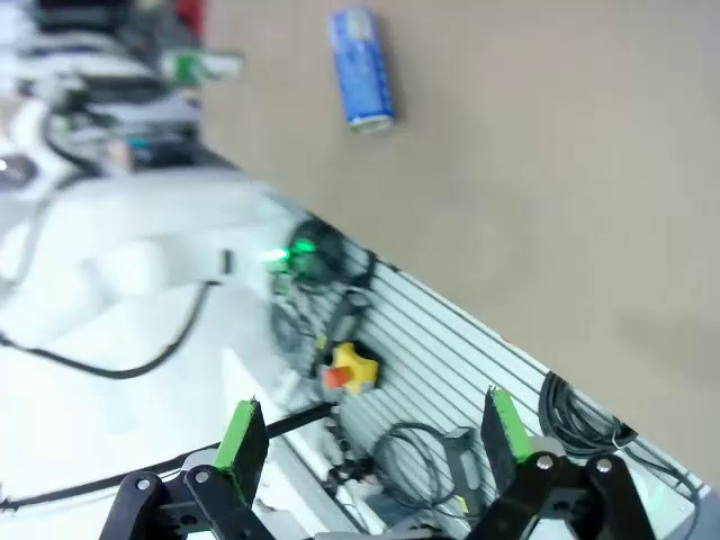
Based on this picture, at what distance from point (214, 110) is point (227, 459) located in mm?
856

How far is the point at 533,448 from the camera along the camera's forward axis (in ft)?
0.345

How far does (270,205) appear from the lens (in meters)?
0.935

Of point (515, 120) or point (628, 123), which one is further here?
point (515, 120)

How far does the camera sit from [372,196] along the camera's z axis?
1.603 feet

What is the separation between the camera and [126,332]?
1.545 meters

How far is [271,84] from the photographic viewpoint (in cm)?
60.6

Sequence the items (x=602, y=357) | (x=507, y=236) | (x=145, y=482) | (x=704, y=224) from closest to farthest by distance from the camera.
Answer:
(x=145, y=482)
(x=704, y=224)
(x=602, y=357)
(x=507, y=236)

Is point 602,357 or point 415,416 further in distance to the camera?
point 415,416

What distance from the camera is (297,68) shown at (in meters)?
0.547

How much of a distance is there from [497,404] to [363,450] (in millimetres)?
825

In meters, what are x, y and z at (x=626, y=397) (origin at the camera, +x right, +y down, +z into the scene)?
(0.225, 0.099, 0.293)

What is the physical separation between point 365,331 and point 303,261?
7.37 inches

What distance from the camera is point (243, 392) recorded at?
1.109 meters

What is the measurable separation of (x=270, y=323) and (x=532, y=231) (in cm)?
82.9

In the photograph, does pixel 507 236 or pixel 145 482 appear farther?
pixel 507 236

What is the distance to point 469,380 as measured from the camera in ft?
2.016

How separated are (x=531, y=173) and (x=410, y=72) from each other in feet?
0.575

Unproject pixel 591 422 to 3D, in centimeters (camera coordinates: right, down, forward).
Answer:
(28.5, 17.5, 43.9)

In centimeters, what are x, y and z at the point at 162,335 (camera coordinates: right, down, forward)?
(-85.7, 24.0, 166.0)

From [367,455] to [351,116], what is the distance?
72.3cm

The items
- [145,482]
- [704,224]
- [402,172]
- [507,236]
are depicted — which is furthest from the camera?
[402,172]

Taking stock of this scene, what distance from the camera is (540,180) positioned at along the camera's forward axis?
323mm
